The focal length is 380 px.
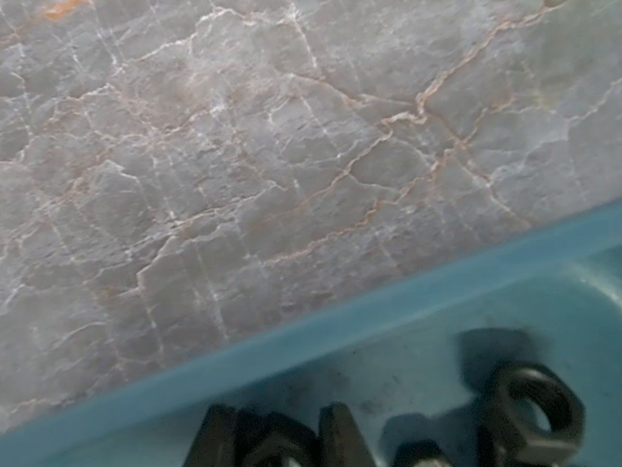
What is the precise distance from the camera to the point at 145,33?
0.124 metres

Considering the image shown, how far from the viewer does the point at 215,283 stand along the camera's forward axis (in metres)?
0.123

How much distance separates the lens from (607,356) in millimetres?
126

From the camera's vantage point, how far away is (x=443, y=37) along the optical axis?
0.427ft

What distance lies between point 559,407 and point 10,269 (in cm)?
16.9

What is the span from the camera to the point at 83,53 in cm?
12.3

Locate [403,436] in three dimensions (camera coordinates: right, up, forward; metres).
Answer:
(0.026, -0.056, 0.121)

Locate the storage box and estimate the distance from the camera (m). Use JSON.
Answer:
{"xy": [309, 345], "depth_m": 0.058}

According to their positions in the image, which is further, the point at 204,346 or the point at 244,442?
the point at 204,346

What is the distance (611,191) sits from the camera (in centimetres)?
13.2

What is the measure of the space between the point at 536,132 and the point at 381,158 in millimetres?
51

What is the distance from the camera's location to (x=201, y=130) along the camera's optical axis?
0.408 feet

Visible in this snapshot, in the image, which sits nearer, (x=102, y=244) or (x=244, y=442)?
(x=244, y=442)

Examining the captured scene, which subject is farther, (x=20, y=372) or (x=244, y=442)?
(x=20, y=372)

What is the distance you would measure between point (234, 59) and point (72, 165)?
6.5 cm

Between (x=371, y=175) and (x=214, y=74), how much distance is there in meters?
0.062

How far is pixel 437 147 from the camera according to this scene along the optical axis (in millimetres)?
129

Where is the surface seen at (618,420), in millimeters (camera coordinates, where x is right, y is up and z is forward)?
(89, -51, 126)
